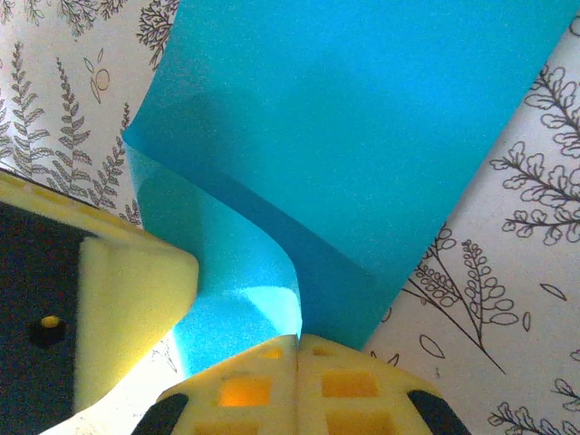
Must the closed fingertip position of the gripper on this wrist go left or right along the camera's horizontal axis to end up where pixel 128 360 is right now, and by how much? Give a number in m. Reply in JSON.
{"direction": "left", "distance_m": 0.037}

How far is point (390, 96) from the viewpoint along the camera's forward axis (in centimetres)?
7.9

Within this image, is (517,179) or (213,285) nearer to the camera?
(517,179)

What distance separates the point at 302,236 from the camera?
90mm

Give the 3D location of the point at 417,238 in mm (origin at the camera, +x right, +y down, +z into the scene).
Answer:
(28, 5, 79)

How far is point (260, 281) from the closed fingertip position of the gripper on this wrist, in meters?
0.021

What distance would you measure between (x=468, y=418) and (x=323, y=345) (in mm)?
36

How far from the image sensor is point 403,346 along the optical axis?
83 mm

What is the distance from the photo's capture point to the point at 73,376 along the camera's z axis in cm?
6.7

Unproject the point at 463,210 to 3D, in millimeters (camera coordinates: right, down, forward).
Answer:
(37, -1, 76)

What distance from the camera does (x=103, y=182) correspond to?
0.414 ft

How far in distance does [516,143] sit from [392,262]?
0.035 metres

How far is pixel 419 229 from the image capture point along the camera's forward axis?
0.079 m

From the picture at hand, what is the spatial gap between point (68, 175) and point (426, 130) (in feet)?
0.425

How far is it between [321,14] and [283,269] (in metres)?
0.064

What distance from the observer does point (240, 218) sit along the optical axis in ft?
0.315

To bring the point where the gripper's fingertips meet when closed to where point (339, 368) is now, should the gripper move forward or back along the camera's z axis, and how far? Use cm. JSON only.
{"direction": "back", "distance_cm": 2.2}

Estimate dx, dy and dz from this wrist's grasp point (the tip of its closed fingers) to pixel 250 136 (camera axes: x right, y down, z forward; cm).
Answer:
(-1.2, -5.7, 0.2)

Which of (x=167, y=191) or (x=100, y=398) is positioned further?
(x=167, y=191)

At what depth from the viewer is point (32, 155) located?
0.476 feet

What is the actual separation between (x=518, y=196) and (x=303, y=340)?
0.187ft

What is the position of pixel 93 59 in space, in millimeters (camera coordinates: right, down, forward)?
(-72, -57, 126)

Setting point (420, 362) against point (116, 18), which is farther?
point (116, 18)

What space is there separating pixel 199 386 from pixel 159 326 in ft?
0.087

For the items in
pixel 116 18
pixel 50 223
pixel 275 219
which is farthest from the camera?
pixel 116 18

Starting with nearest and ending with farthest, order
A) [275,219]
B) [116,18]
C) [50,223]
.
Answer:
[50,223] → [275,219] → [116,18]

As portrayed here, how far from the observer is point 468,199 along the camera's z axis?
2.99 inches
